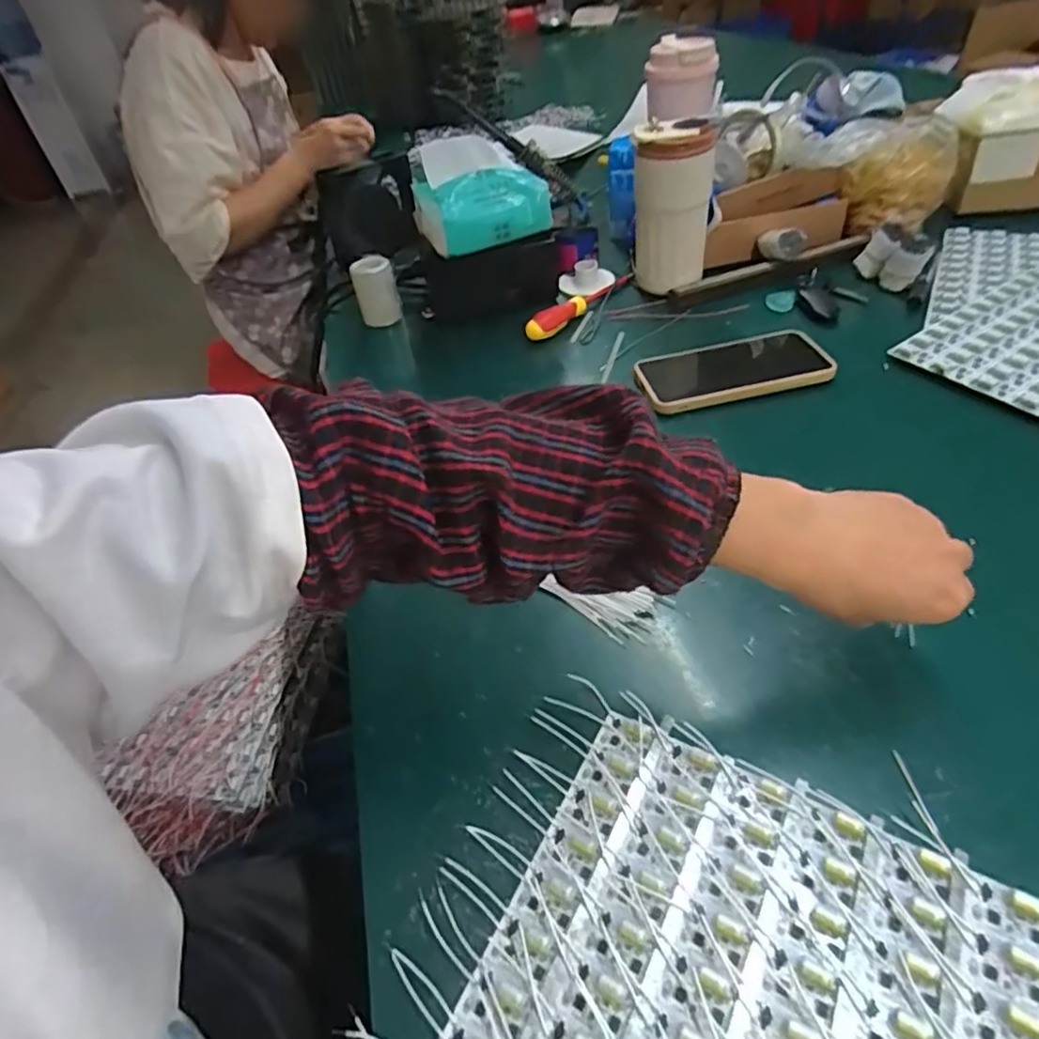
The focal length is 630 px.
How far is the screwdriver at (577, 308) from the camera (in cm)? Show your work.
Edges: (524, 328), (633, 277)
Actual span parallel to the image plane ≈ 13.2 cm
Apparent span = √((633 - 524)² + (328 - 277)²) = 120 px
Distance from the camera = focal length · actual span / apparent span = 630 · 13.2 / 120 = 69.3 cm
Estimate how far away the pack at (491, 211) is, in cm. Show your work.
Edges: (416, 222), (550, 196)
Actual span parallel to the image plane ≈ 13.8 cm
Apparent span = √((550 - 416)² + (222 - 196)²) = 136 px
Distance from the camera = focal length · actual span / apparent span = 630 · 13.8 / 136 = 63.9 cm
